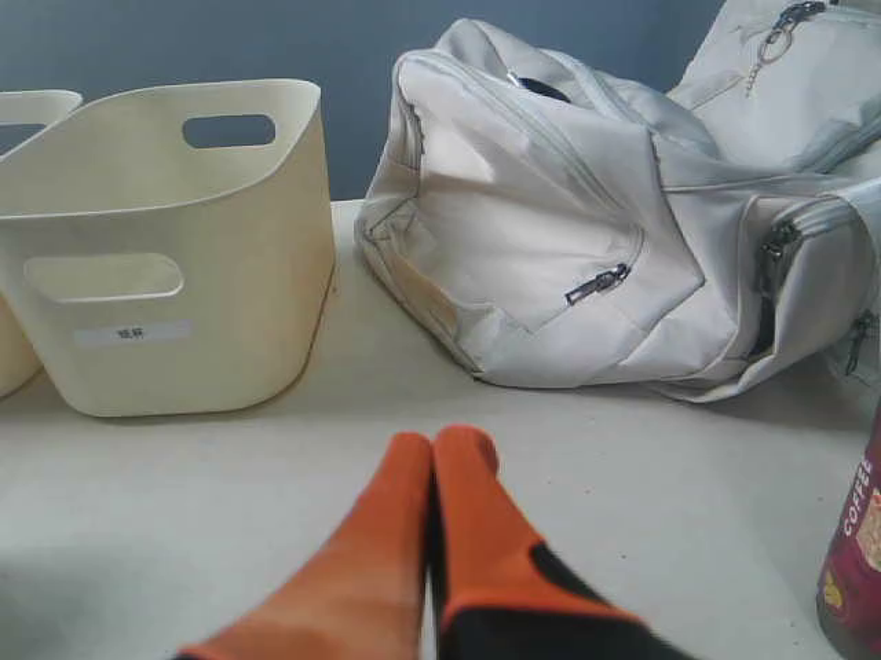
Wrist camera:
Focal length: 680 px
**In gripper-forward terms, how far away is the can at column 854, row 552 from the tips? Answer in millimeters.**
94

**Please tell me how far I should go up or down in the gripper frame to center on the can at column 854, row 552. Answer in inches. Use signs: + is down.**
3.8

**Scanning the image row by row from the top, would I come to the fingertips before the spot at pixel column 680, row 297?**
no

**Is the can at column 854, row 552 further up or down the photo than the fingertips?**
down

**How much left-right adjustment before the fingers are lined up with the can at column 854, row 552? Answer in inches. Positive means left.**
-5.9

